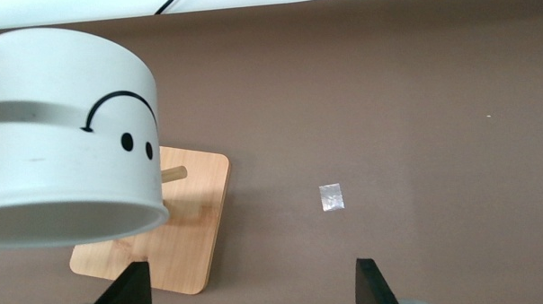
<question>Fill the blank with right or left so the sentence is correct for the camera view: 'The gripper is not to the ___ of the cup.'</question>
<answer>Left.</answer>
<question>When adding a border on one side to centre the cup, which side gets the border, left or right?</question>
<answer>Left.</answer>
